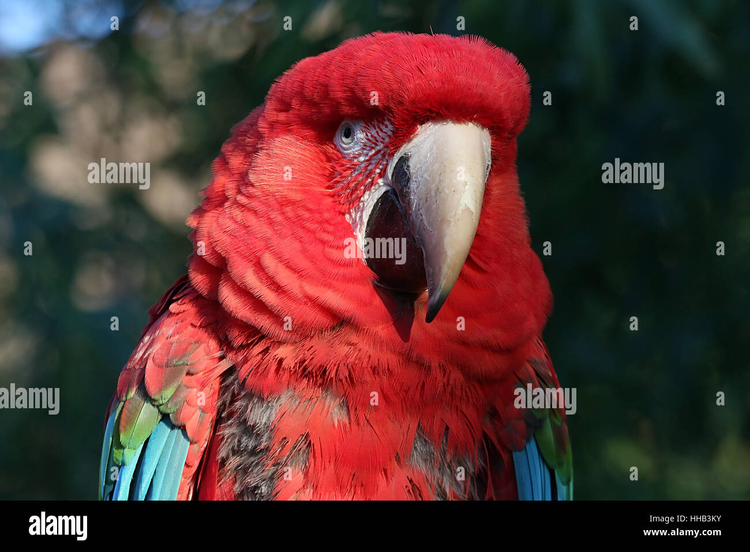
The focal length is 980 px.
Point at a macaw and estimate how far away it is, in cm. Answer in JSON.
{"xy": [354, 299], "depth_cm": 35.2}
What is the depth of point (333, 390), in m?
0.360
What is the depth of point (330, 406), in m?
0.361
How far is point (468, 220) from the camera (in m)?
0.341
